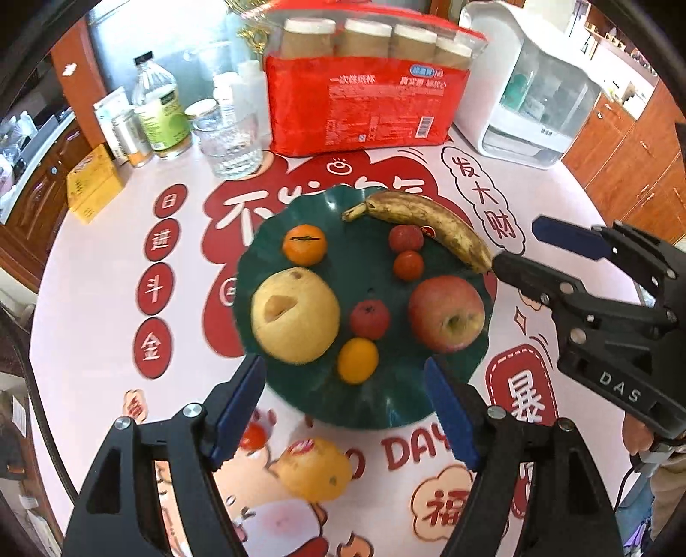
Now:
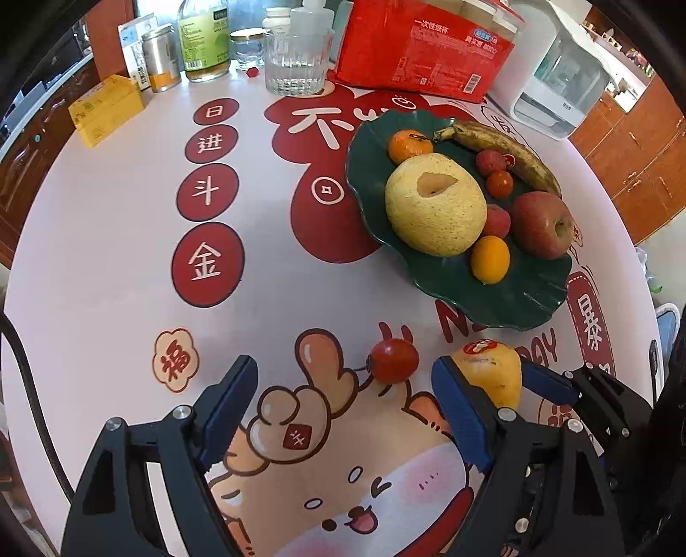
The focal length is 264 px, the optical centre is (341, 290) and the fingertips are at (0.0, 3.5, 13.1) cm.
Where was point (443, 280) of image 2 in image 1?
[294, 384]
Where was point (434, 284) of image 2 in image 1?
[283, 388]
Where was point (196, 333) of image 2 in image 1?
[146, 394]
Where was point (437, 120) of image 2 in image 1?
[355, 194]
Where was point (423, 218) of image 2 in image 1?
[265, 339]
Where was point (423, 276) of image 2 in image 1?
[276, 379]
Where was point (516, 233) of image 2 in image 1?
[411, 324]
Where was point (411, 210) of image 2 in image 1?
[258, 332]
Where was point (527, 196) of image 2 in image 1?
[426, 284]
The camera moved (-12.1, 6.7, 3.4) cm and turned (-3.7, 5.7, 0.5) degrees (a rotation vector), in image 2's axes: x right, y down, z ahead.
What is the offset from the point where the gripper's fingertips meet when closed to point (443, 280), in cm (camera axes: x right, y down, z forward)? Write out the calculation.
Same point in image 1: (294, 384)
Lens distortion: small
Corrected for the turn = (294, 384) rotated by (3.7, -5.7, -0.5) degrees = (268, 368)
Parallax in x = 268 - 443 = -175 px
Pixels from centre = 268 - 341 = -73 px
Depth = (focal length * move right - pixels from centre * move ahead) / parallax = (264 * (-12.1) - (-73) * 3.4) / (-175) = (-3194.4 - (-248.2)) / (-175) = -2946.2 / (-175) = 16.8 cm
Right of the camera ≈ 6.8 cm
Down from the camera ≈ -0.7 cm
From the fingertips = (right, down, depth) - fingertips = (6.8, -0.7, 16.8) - (0.0, 3.5, 13.1) = (6.8, -4.2, 3.7) cm
Would the fingertips close on that exact spot? no
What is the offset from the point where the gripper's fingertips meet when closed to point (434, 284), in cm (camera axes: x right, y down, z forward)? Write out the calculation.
Same point in image 1: (283, 388)
Lens distortion: small
Corrected for the turn = (283, 388) rotated by (3.7, -5.7, -0.5) degrees = (257, 372)
Parallax in x = 257 - 434 = -177 px
Pixels from centre = 257 - 341 = -84 px
Depth = (focal length * move right - pixels from centre * move ahead) / parallax = (264 * (-12.1) - (-84) * 3.4) / (-177) = (-3194.4 - (-285.6)) / (-177) = -2908.8 / (-177) = 16.4 cm
Right of the camera ≈ 6.1 cm
Down from the camera ≈ -0.4 cm
From the fingertips = (right, down, depth) - fingertips = (6.1, -0.4, 16.4) - (0.0, 3.5, 13.1) = (6.1, -3.9, 3.3) cm
Would the fingertips close on that exact spot? no
